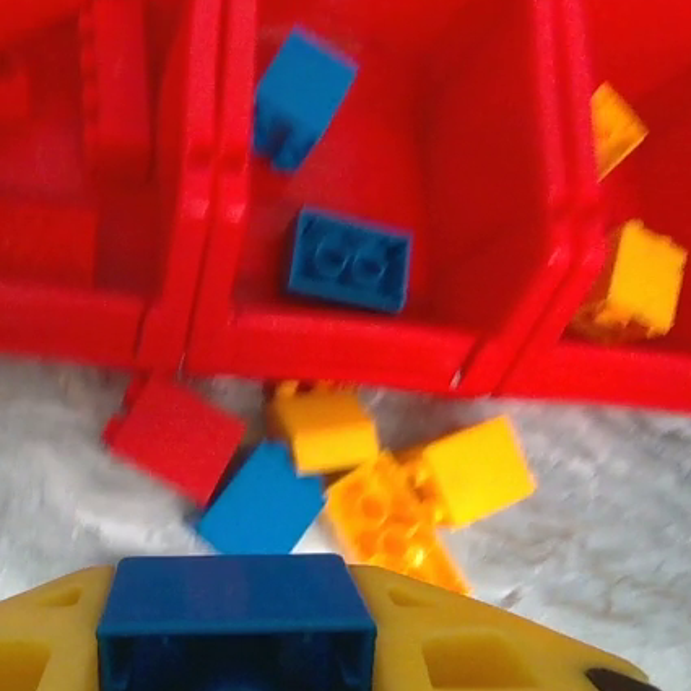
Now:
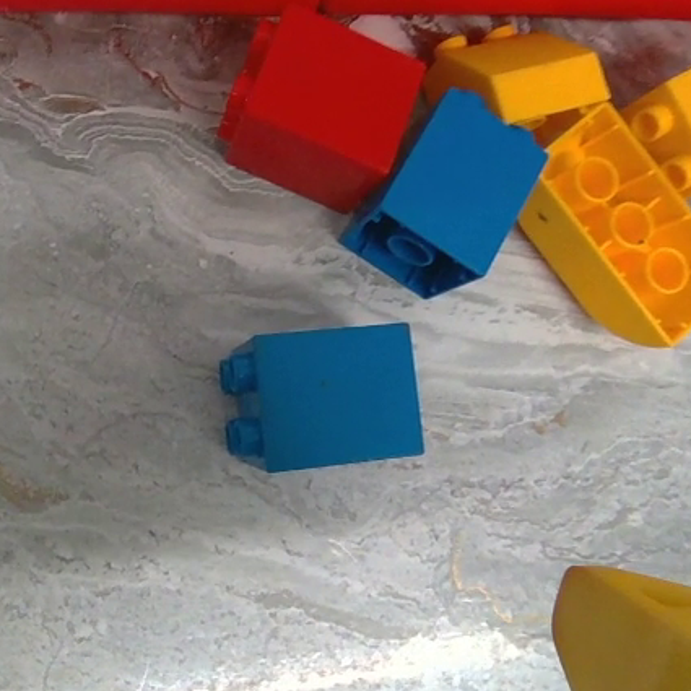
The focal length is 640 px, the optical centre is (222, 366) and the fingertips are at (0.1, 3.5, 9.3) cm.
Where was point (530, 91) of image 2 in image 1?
[322, 447]
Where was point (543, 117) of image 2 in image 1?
[327, 468]
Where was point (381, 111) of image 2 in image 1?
[208, 457]
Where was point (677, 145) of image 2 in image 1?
[432, 491]
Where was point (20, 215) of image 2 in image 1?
out of view
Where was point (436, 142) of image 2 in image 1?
[244, 483]
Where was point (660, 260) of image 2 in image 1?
[414, 574]
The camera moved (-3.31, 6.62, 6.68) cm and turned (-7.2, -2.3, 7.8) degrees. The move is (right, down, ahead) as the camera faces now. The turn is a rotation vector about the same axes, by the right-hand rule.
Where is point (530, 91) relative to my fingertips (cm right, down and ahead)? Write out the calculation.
Match in image 1: (322, 447)
Lens distortion: small
Without the rotation = (322, 447) rotated by (7.2, 2.3, -7.8) degrees = (352, 351)
Shift in y = 351 - 91 = 260 px
Pixels from centre = 351 - 366 = -15 px
Depth = (focal length * move down - pixels from centre * move ahead) / shift = (640 * 6.62 - (-15) * 6.68) / 260 = (4236.8 - (-100.2)) / 260 = 4337 / 260 = 16.7 cm
Right of the camera ~ 8.2 cm
Down from the camera ~ -7.3 cm
Offset = (right, down, depth) - fingertips = (8.2, -7.3, 16.7) - (0.1, 3.5, 9.3) = (8.1, -10.8, 7.4) cm
Is that point where the fingertips would close? no
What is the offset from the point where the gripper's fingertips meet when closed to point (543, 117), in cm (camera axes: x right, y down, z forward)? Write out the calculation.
Match in image 1: (327, 468)
Lens distortion: small
Without the rotation = (327, 468) rotated by (7.2, 2.3, -7.8) degrees = (360, 371)
Shift in y = 371 - 117 = 254 px
Pixels from centre = 371 - 366 = 5 px
Depth = (focal length * move down - pixels from centre * move ahead) / shift = (640 * 6.62 - 5 * 6.68) / 254 = (4236.8 - 33.4) / 254 = 4203.4 / 254 = 16.5 cm
Right of the camera = (x - centre x) * depth / focal length = (543 - 222) * 16.5 / 640 = 8.3 cm
Down from the camera = (y - centre y) * depth / focal length = (117 - 366) * 16.5 / 640 = -6.4 cm
Offset = (right, down, depth) - fingertips = (8.3, -6.4, 16.5) - (0.1, 3.5, 9.3) = (8.2, -9.9, 7.2) cm
Is that point where the fingertips would close? no
